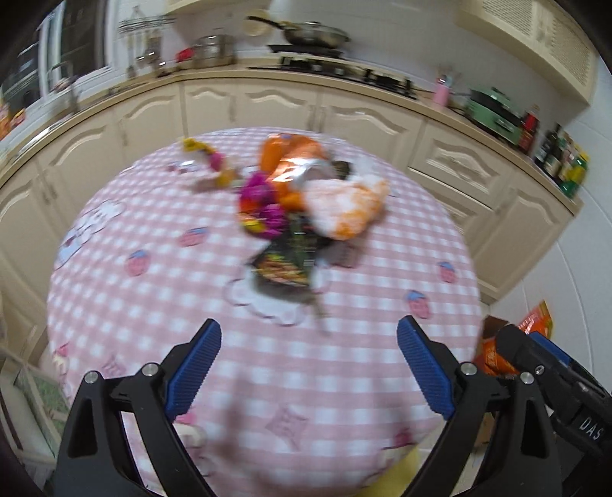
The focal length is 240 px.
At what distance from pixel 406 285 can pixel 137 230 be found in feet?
0.974

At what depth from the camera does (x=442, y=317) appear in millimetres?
192

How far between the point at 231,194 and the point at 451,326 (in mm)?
285

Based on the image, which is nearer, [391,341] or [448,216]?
[391,341]

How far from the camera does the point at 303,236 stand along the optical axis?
0.693 ft

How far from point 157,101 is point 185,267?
46.71 inches

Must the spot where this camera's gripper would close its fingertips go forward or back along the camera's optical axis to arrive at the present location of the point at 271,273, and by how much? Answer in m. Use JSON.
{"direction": "forward", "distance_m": 0.057}

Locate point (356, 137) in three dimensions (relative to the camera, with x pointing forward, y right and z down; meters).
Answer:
(0.811, 0.187, -0.456)

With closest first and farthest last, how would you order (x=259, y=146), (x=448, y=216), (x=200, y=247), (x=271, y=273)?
(x=271, y=273), (x=200, y=247), (x=448, y=216), (x=259, y=146)

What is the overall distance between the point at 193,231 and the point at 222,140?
249mm

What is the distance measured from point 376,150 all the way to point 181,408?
3.074ft

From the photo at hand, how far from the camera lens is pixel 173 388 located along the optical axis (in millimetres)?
61

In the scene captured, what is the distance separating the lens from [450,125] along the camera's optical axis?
616 millimetres

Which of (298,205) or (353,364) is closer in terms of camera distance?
(353,364)

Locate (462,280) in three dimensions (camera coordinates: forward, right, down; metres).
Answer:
(0.225, 0.175, 0.027)

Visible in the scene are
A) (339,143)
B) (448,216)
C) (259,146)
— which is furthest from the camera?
(339,143)

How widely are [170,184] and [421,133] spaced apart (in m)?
0.802

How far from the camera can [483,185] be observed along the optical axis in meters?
0.695

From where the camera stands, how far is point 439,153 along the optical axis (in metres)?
0.708

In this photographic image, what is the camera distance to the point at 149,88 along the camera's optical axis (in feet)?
2.359

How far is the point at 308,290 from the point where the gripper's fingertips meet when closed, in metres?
0.068

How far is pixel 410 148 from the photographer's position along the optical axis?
29.54 inches

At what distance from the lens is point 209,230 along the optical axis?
9.08 inches

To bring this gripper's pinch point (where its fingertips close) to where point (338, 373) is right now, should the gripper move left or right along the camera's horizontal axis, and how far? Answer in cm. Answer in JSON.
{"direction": "right", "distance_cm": 2.2}

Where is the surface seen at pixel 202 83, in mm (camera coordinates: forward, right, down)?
(850, -524, -856)

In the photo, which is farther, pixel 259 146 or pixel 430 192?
pixel 430 192

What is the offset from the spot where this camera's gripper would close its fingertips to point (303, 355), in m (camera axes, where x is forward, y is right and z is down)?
(0.030, -0.003, 0.038)
